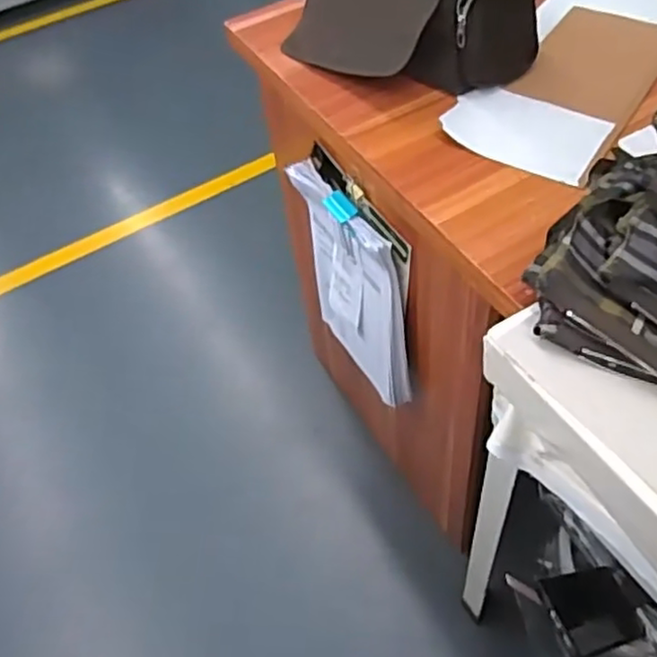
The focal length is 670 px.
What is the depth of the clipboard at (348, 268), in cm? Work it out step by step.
Edge pixels: (331, 182), (387, 406)
Physical size ≈ 30.9 cm
Size in pixels = √((387 - 331)² + (406 - 182)²) = 231 px
Depth = focal length · physical size / size in pixels = 670 · 30.9 / 231 = 89.6 cm
